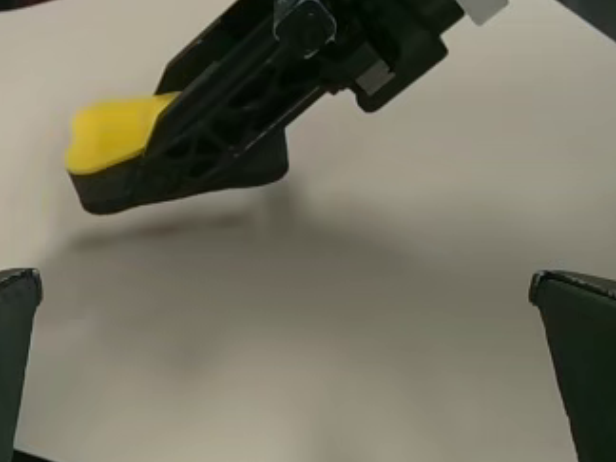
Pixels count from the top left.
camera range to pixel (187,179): 21.1 centimetres
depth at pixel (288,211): 25.5 centimetres
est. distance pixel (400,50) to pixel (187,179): 6.8 centimetres
